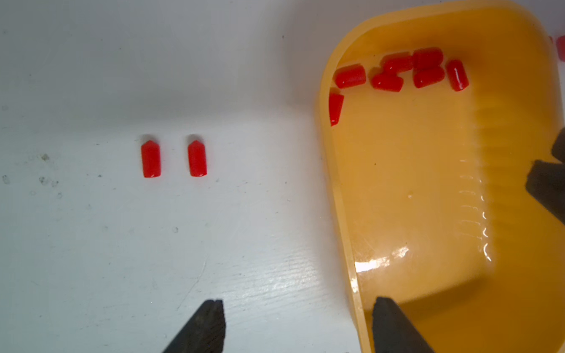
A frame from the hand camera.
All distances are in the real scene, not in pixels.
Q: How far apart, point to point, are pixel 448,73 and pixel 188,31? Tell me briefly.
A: approx 20.7 centimetres
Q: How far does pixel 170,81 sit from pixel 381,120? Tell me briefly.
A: The distance is about 16.4 centimetres.
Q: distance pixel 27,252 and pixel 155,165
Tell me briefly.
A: approx 10.2 centimetres
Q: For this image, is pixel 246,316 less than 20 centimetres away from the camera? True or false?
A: false
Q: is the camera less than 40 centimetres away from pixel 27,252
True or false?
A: true
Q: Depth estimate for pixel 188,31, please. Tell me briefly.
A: About 20.2 centimetres from the camera.
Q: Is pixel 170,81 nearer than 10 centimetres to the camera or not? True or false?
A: false
